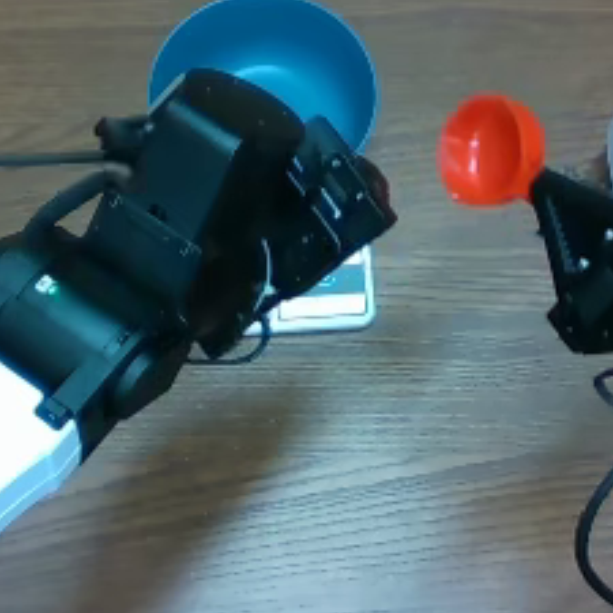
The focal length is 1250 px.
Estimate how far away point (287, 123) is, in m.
0.523
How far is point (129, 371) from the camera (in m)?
0.484
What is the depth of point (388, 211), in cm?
61.9
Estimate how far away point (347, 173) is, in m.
0.622
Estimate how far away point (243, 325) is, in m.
0.645
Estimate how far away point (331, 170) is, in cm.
62.6
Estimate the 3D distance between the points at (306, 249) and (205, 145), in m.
0.140
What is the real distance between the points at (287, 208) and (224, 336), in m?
0.079
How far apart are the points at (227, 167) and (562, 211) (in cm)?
27.1
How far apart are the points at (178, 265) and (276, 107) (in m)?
0.083
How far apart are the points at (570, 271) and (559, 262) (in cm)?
0.8
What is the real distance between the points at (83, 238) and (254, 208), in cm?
7.4
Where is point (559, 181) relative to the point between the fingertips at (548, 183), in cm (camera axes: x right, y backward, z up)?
0.3, 1.2, 0.0
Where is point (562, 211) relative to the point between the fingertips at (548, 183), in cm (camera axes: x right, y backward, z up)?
0.6, 0.5, -1.6
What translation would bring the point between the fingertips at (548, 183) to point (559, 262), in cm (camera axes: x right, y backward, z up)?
0.0, 2.2, -4.5
